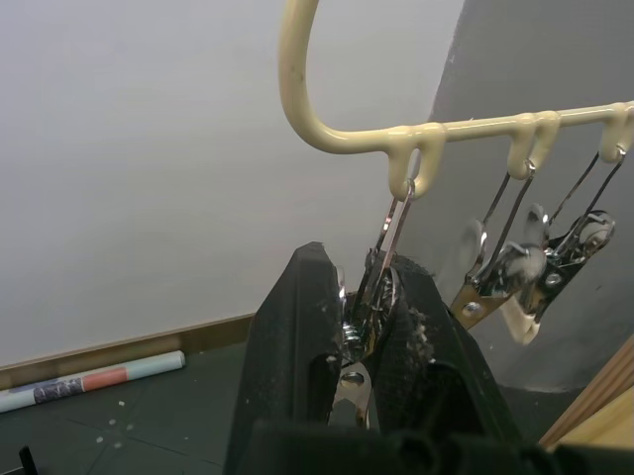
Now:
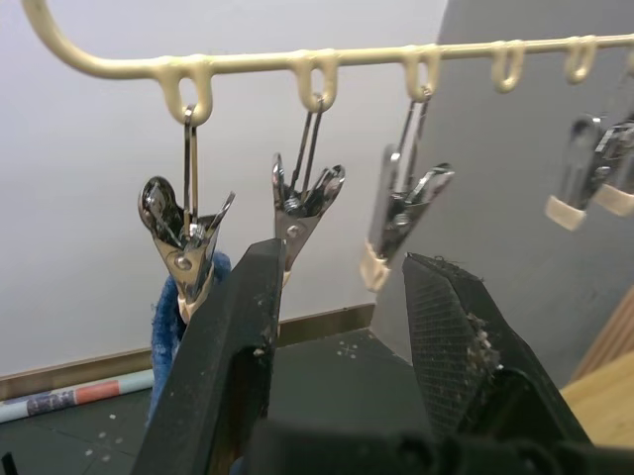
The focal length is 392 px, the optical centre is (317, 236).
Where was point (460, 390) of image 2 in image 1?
on the gripper
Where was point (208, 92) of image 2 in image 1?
moved
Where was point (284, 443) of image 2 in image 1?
on the gripper
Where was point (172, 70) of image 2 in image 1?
moved
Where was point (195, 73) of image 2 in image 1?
moved
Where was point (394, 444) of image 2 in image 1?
on the gripper
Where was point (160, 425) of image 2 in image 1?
on the gripper
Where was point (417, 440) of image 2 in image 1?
on the gripper
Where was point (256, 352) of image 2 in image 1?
on the gripper
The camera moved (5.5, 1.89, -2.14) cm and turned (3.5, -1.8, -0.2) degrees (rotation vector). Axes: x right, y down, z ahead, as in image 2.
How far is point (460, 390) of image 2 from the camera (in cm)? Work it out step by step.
Match in image 1: it moves with the camera, so can't triangulate
Depth ≈ 6.9 cm
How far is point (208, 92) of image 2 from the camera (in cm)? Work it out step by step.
Match in image 1: it moved, so can't triangulate
Depth ≈ 14.6 cm
